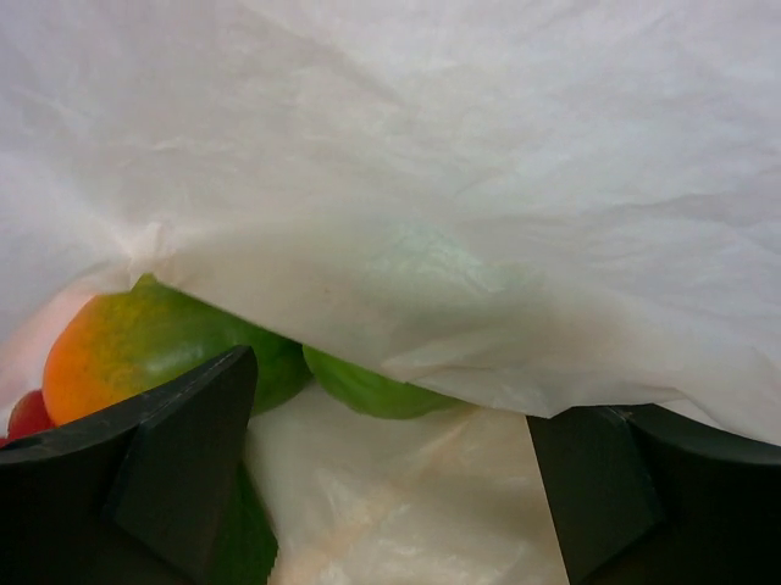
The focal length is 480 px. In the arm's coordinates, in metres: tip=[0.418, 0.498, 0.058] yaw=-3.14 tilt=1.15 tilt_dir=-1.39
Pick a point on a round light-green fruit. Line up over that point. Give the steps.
Round light-green fruit: pixel (366, 388)
Where the gripper would land: (426, 369)
Error right in the picture ~ -0.010 m
Error up in the picture ~ -0.009 m
Picture right, in the arm's axes = (cos(yaw), sin(yaw)) = (cos(-3.14), sin(-3.14)) = (-1.000, -0.002)
Picture up, in the arm's axes = (-sin(yaw), cos(yaw)) = (0.002, -1.000)
Move = error right * picture right + error up * picture up = -0.010 * (-1.000, -0.002) + (-0.009) * (0.002, -1.000) = (0.010, 0.009) m
Goal = tip + move = (0.418, 0.498) + (0.010, 0.009) = (0.428, 0.507) m
Distance to move = sqrt(0.010**2 + 0.009**2) = 0.013 m
Lined up before moving (within 0.02 m)? 0.013 < 0.02, so yes
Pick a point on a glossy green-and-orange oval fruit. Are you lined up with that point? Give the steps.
Glossy green-and-orange oval fruit: pixel (134, 347)
Where the gripper would land: (426, 369)
Error right in the picture ~ -0.083 m
Error up in the picture ~ 0.004 m
Picture right, in the arm's axes = (cos(yaw), sin(yaw)) = (cos(-3.14), sin(-3.14)) = (-1.000, -0.002)
Picture up, in the arm's axes = (-sin(yaw), cos(yaw)) = (0.002, -1.000)
Move = error right * picture right + error up * picture up = -0.083 * (-1.000, -0.002) + 0.004 * (0.002, -1.000) = (0.083, -0.004) m
Goal = tip + move = (0.418, 0.498) + (0.083, -0.004) = (0.501, 0.494) m
Distance to move = sqrt(0.083**2 + (-0.004)**2) = 0.083 m
Lined up (within 0.02 m)? 0.083 >= 0.02, so no
